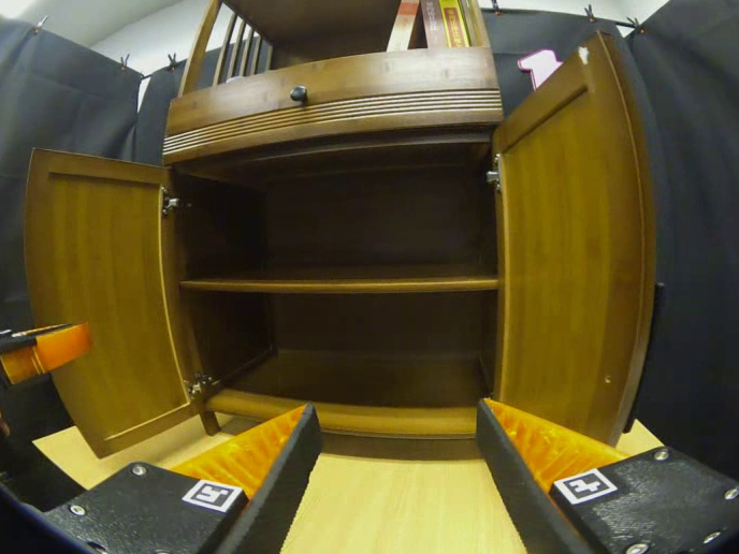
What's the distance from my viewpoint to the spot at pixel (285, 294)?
The depth is 96.1 cm.
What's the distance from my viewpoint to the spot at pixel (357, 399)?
The depth is 67.7 cm.
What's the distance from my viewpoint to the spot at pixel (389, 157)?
The depth is 58.1 cm.
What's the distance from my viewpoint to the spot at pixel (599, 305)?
The depth is 19.6 cm.
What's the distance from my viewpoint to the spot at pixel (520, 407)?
The depth is 36.8 cm.
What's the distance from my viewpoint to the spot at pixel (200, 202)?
The depth is 65.8 cm.
